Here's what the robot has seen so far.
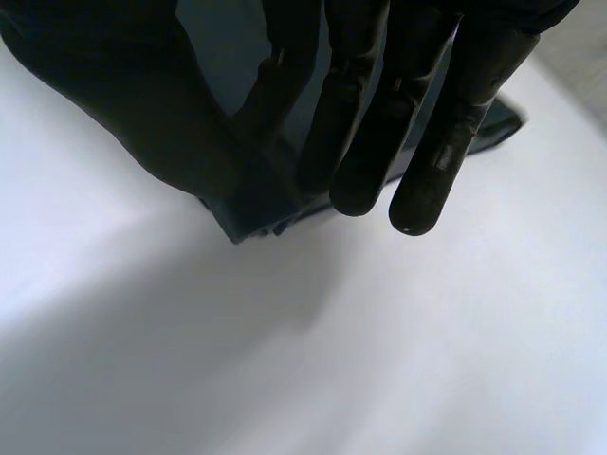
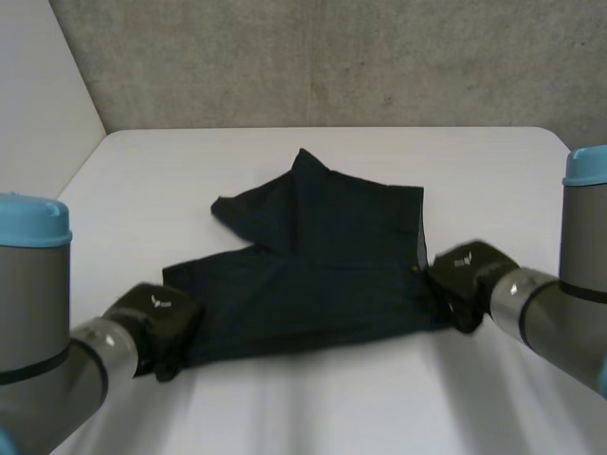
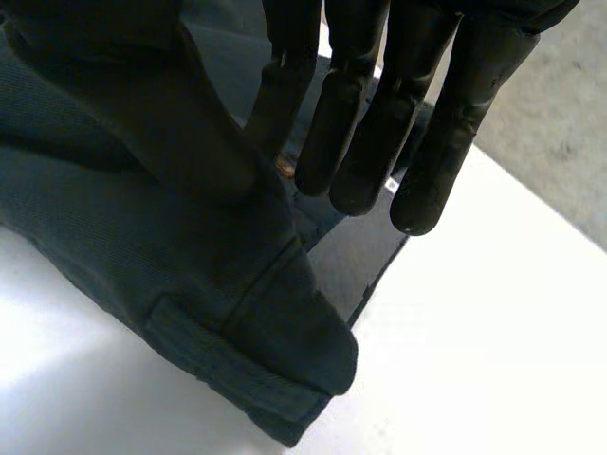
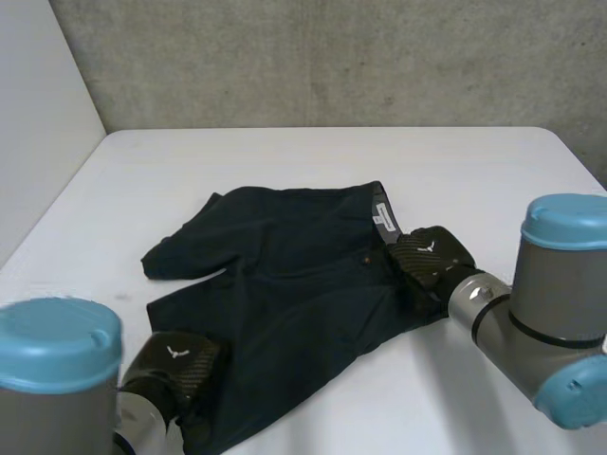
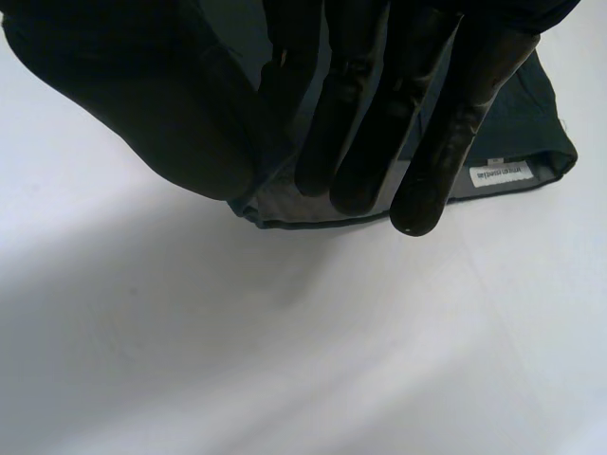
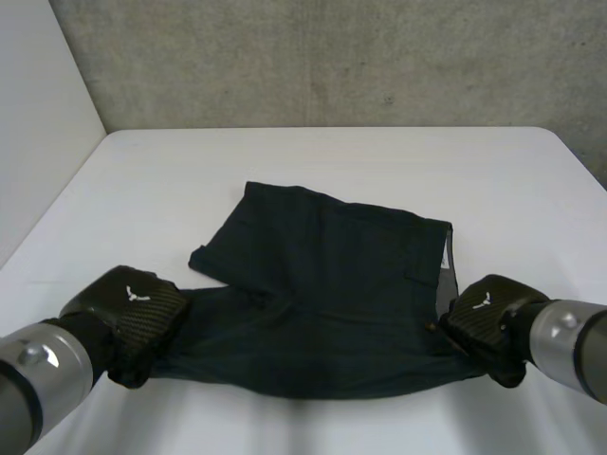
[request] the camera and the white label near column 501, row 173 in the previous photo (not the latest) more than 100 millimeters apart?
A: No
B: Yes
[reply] B: Yes
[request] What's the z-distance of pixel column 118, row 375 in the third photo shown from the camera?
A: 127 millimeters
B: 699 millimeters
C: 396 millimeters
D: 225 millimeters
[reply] A: 127 millimeters
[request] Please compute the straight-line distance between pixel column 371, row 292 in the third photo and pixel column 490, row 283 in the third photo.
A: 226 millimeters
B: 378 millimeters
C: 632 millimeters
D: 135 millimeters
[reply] D: 135 millimeters
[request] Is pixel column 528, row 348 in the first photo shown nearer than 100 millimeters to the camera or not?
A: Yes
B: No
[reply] B: No
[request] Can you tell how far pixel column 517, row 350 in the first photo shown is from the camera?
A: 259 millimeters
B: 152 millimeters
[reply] A: 259 millimeters
